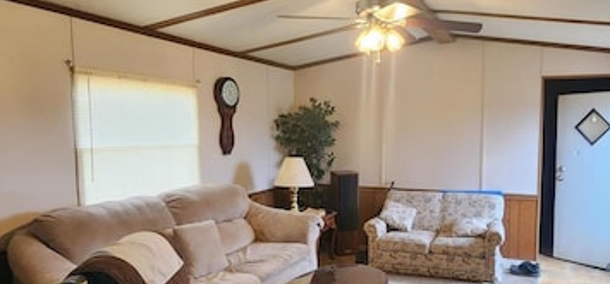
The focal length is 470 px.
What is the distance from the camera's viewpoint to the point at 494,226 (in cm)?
435

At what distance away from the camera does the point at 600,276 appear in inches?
171

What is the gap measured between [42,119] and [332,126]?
3.22m

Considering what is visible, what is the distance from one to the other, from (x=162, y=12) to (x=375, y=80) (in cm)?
281

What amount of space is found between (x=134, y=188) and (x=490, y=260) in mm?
3189

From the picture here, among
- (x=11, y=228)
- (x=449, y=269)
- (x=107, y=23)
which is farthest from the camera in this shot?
(x=449, y=269)

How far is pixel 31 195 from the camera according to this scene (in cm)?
316

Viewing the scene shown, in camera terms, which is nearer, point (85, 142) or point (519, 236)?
point (85, 142)

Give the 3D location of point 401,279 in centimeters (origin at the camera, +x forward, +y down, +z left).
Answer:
(444, 136, -96)

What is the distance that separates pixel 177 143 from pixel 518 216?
3621 millimetres

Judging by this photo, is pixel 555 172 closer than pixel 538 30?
No

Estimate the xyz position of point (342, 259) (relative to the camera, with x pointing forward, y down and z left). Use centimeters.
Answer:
(529, 135, -46)

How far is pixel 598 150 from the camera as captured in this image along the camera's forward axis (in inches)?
183

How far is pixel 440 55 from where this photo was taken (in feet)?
17.5

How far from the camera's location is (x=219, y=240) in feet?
12.3

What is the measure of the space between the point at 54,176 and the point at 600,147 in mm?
4959

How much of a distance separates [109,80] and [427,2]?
251 cm

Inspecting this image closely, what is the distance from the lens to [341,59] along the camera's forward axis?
5.81 meters

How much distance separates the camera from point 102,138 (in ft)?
12.0

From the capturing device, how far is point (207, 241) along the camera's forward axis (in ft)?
11.7

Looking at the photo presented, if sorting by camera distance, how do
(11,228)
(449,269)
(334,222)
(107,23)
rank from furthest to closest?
(334,222)
(449,269)
(107,23)
(11,228)

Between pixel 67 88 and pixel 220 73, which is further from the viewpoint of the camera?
pixel 220 73

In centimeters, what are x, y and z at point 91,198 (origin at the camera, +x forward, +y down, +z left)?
(355, 41, 147)
